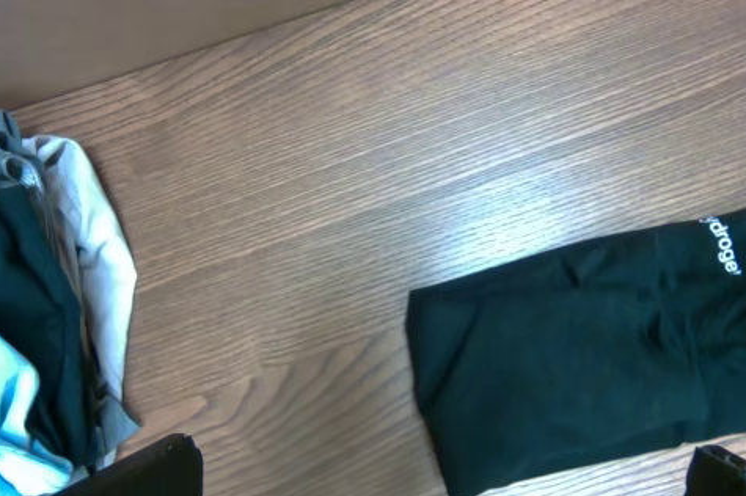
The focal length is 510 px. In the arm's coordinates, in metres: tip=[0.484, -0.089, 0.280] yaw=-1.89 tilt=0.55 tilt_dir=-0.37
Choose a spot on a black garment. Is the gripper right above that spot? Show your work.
Black garment: pixel (10, 283)
Going straight down, the gripper lands at: (434, 366)
Offset right in the picture ≈ -0.242 m
Offset up in the picture ≈ 0.051 m
Picture right, in the arm's axes = (cos(yaw), sin(yaw)) = (cos(-1.89), sin(-1.89)) = (-0.314, -0.949)
Picture up, in the arm's axes = (-sin(yaw), cos(yaw)) = (0.949, -0.314)
Move = offset right × picture right + offset up × picture up = -0.242 × (-0.314, -0.949) + 0.051 × (0.949, -0.314) = (0.124, 0.214) m
New position = tip + move = (0.484, -0.089) + (0.124, 0.214) = (0.608, 0.125) m
Distance to move = √(0.124² + 0.214²) = 0.247 m
Lined up (within 0.02 m)? 0.247 ≥ 0.02, so no
